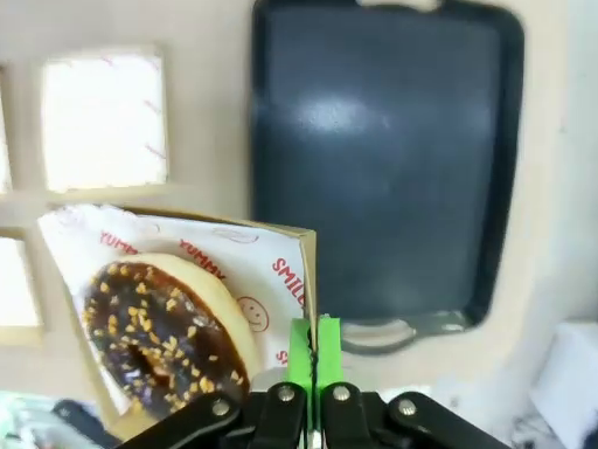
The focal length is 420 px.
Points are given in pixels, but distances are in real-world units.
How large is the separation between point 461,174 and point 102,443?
0.812 meters

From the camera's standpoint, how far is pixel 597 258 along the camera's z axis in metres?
1.595

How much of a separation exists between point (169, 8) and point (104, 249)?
0.990 feet

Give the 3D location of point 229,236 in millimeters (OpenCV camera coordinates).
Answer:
(-25, 4, 150)

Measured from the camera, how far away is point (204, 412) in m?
0.097

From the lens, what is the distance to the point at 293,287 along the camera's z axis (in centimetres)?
15.0

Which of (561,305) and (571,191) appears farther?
(561,305)

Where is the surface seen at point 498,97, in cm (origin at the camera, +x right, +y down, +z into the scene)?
(21.9, -14.1, 41.8)

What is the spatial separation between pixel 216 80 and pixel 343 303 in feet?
0.932

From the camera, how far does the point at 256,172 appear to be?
1.338ft

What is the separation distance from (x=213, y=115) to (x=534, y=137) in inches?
14.45

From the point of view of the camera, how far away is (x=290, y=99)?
0.401m

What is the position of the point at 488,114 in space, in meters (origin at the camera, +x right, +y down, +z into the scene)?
(0.209, -0.122, 0.425)

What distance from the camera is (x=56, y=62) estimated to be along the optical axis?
365 mm

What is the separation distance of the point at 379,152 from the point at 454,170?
0.092 m

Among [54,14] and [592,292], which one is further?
[592,292]

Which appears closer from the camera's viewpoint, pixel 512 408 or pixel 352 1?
pixel 352 1

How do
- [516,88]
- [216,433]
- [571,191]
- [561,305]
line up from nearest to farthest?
[216,433], [516,88], [571,191], [561,305]

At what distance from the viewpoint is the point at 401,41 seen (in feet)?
1.286

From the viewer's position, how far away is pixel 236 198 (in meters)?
0.435

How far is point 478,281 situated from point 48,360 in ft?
1.881

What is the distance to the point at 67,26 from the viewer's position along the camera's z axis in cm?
35.4

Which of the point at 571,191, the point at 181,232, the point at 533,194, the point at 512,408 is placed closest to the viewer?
the point at 181,232
